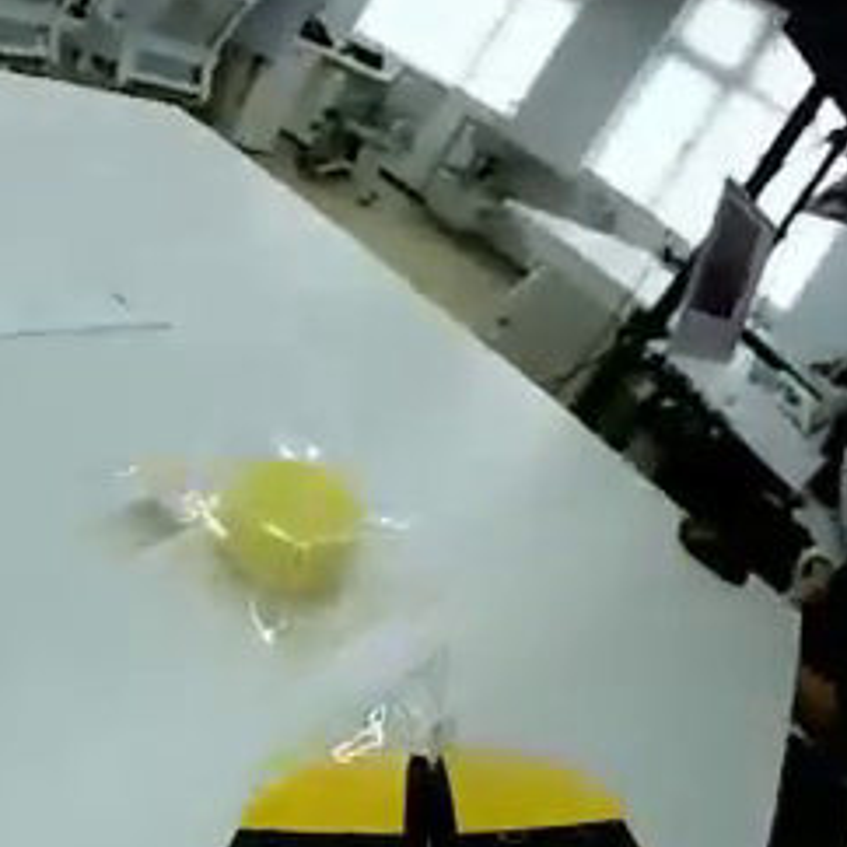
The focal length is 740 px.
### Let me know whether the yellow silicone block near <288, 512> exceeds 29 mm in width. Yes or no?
Yes.

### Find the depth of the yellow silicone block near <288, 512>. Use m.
0.383 m.

